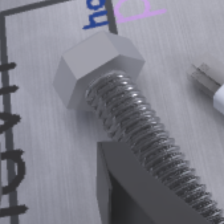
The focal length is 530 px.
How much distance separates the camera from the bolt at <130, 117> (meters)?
Approximately 0.189 meters

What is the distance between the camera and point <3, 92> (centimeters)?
Approximately 23.0 centimeters

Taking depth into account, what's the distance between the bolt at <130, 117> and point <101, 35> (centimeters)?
Approximately 3.3 centimeters

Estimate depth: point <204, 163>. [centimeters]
Approximately 20.4 centimeters

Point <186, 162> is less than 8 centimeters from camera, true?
Nope

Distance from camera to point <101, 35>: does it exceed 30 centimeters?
Nope

